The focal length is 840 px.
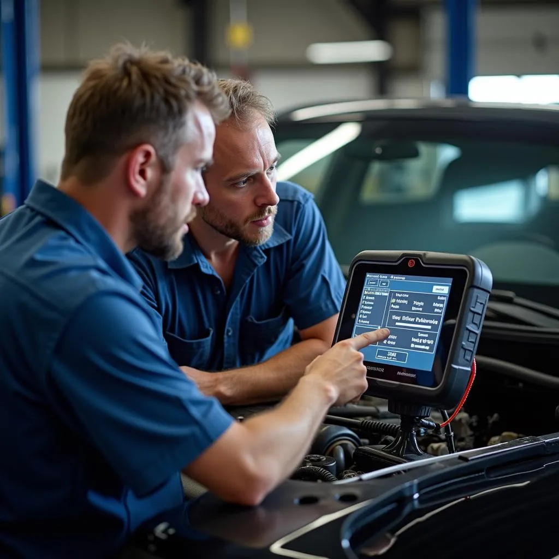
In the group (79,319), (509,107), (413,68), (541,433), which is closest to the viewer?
(79,319)

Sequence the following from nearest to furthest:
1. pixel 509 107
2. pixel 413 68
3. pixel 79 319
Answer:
1. pixel 79 319
2. pixel 509 107
3. pixel 413 68

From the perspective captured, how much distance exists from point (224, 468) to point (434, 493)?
42 cm

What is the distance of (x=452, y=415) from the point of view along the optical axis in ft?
5.82

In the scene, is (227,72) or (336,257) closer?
(336,257)

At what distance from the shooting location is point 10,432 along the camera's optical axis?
50.3 inches

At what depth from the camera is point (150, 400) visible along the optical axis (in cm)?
124

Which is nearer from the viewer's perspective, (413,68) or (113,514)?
(113,514)

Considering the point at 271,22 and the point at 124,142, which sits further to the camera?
the point at 271,22

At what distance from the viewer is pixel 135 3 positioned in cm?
1547

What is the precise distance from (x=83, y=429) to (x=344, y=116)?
6.82 ft

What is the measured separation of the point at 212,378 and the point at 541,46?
1382cm

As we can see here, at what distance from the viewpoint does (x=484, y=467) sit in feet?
5.16

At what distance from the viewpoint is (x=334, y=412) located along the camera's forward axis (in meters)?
2.25

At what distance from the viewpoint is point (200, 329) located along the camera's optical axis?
2.26m

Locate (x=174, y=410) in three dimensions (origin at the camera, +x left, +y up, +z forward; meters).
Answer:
(0.16, -0.20, 1.25)

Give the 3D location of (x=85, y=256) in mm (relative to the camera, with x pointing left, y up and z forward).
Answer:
(306, 37, 1319)

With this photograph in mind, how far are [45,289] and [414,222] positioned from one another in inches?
71.5

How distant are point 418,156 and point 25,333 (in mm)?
1966

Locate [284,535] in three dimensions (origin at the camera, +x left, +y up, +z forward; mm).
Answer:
(-8, -377, 1229)

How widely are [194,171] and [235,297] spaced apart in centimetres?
85

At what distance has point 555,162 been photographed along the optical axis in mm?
2641

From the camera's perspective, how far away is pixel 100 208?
139 centimetres
